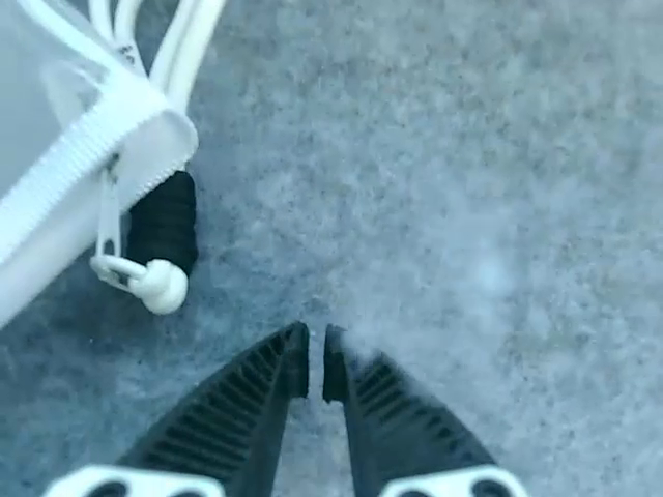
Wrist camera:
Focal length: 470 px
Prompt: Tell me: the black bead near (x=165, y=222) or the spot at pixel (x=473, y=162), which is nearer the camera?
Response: the black bead near (x=165, y=222)

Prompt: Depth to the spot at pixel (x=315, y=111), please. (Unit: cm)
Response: 15.3 cm

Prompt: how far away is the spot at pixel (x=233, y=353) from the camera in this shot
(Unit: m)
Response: 0.139 m

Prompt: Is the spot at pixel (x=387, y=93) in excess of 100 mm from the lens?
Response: yes

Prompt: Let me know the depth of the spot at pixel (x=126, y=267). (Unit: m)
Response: 0.119 m

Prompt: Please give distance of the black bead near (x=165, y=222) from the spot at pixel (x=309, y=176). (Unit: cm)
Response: 4.6 cm

